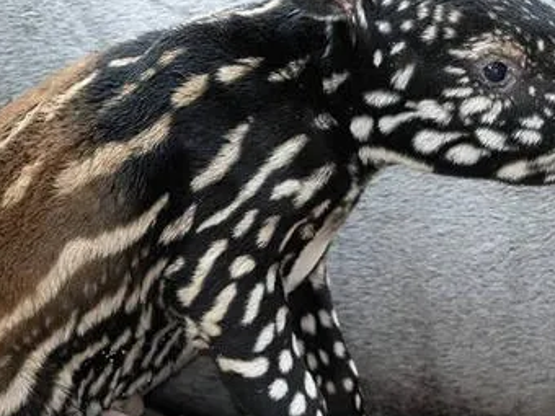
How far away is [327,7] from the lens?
146 inches

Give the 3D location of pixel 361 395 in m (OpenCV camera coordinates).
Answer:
(0.19, 0.42, 4.43)

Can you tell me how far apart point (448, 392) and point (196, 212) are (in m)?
1.10

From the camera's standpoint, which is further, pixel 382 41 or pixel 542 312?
pixel 542 312

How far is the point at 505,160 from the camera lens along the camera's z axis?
382 cm

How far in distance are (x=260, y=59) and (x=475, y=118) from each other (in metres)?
0.46

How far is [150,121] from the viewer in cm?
389

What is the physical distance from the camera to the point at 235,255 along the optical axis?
3.83 metres

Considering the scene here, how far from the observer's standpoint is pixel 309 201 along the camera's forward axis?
3873 millimetres

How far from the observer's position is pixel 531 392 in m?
4.66

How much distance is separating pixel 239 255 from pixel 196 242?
88 mm

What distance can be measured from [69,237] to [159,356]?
46 cm

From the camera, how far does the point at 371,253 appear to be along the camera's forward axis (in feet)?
15.2

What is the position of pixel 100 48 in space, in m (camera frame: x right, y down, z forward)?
(-0.42, -0.38, 4.67)

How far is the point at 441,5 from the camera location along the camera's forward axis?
3.74m

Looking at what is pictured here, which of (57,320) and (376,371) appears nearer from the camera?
(57,320)

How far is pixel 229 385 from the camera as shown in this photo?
3.92m

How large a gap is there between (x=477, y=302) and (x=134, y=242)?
1059 millimetres

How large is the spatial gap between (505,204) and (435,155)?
79 cm

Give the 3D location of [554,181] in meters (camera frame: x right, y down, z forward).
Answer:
(0.54, -0.05, 3.85)

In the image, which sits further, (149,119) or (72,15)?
(72,15)
